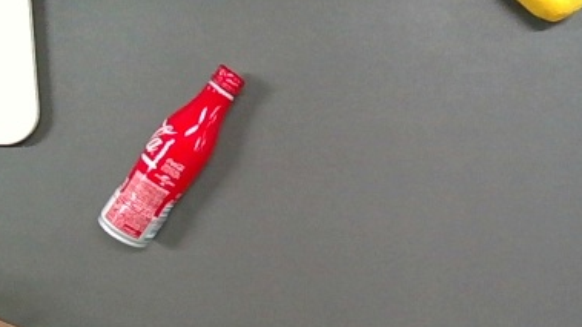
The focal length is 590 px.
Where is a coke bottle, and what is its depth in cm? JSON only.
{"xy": [169, 160], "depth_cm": 52.9}
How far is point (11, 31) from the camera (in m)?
0.563
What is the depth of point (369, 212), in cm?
59.2
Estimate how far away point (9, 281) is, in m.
0.601
